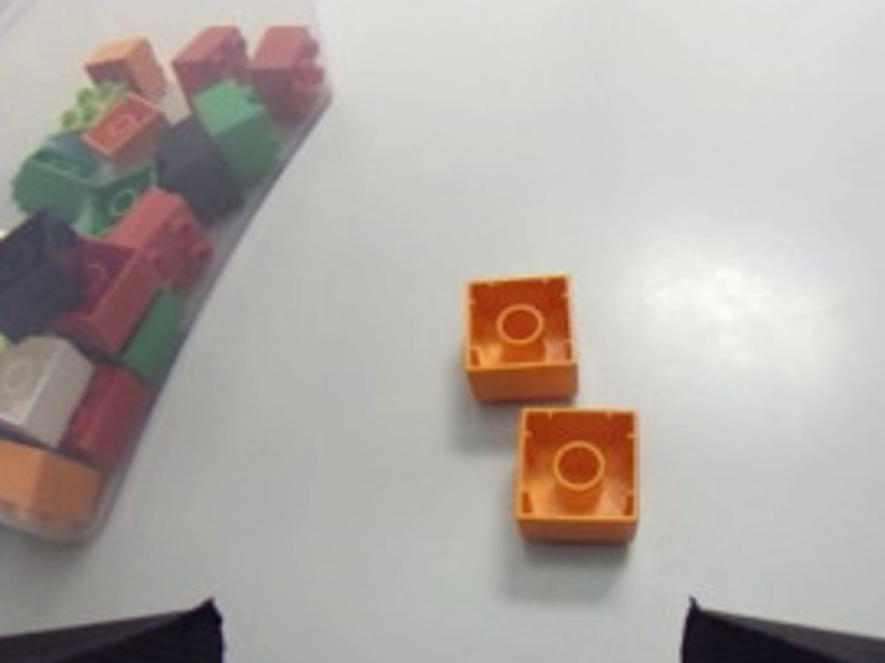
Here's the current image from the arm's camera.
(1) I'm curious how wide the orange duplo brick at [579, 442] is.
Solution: It's about 33 millimetres across.
